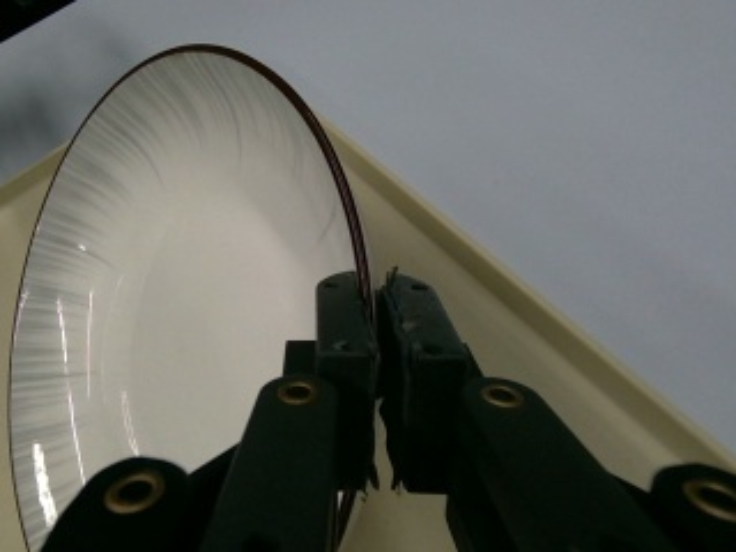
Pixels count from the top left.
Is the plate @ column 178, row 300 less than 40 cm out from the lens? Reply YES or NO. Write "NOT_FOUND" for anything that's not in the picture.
YES

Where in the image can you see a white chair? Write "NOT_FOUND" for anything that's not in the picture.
NOT_FOUND

